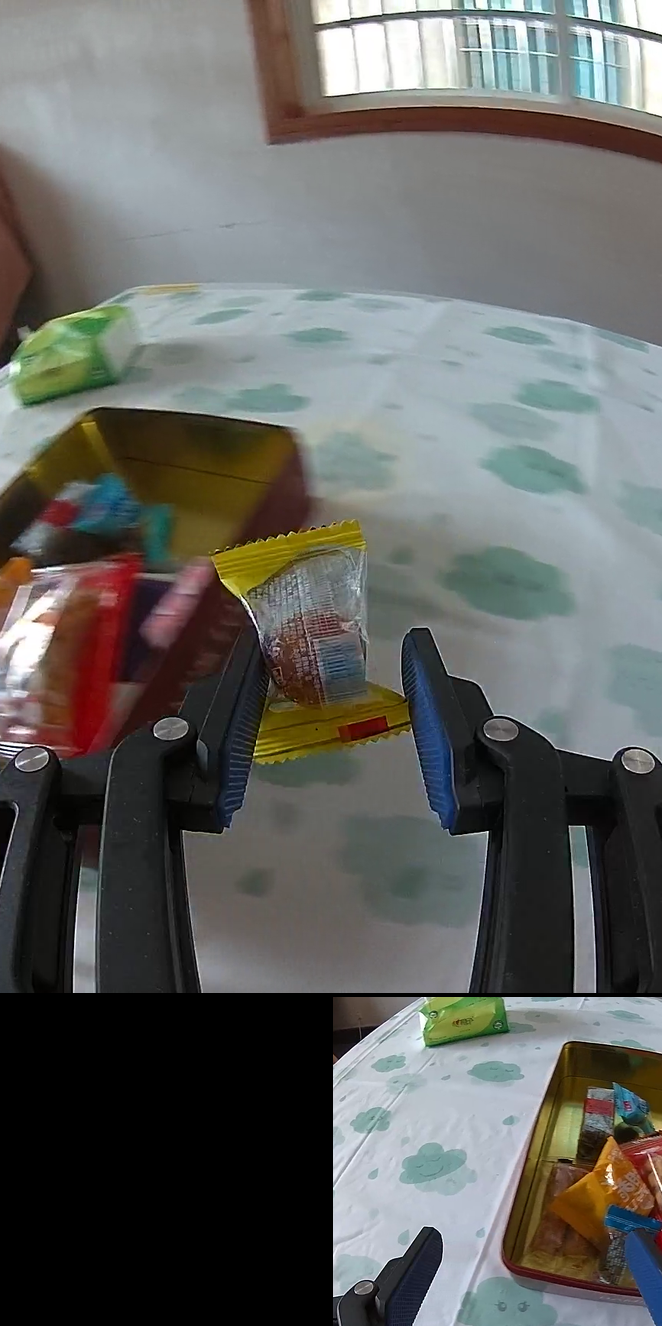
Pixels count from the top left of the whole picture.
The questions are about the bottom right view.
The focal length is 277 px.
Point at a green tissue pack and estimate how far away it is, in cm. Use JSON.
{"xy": [463, 1016], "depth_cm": 35.8}
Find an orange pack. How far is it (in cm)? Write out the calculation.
Location: (593, 1198)
Edges: (577, 1232), (635, 1168)
Size in the image = √((635 − 577)² + (1232 − 1168)²) = 86 px
Physical size ≈ 5.8 cm
Distance from the camera = focal length × physical size / size in the image = 277 × 5.8 / 86 = 18.7 cm
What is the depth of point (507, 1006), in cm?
45.9
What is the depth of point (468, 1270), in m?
0.19
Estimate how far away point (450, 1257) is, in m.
0.19
